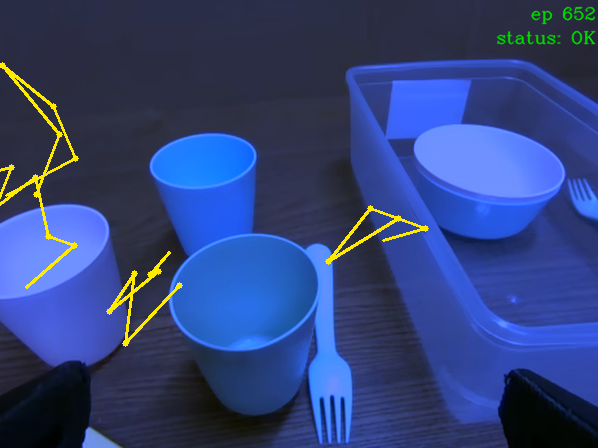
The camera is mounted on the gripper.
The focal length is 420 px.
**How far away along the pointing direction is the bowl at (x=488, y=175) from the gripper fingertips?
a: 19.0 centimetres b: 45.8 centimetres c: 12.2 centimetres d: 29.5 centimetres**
d

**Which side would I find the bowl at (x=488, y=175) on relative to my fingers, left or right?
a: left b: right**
b

